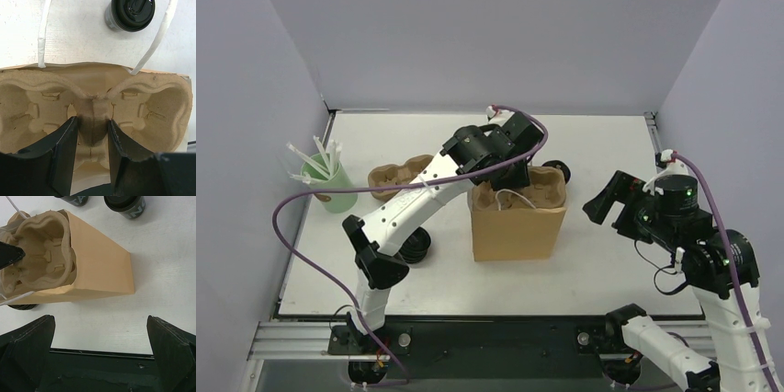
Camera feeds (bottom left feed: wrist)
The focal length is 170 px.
> Can you see if the takeout coffee @ (123, 198) is left of the fingertips? (yes/no)
no
> How much approach distance remains between the fingertips and the takeout coffee @ (123, 198) (cm)? Reply in plain English.
I'd say 29.2 cm.
> Does the TCP fall short of the upright brown paper bag @ (101, 264) after 30 cm along its heading? (yes/no)
no
> side-to-side offset of the upright brown paper bag @ (101, 264) from fingertips
(Unit: cm) Reply in plain English.
0.5 cm right, roughly.
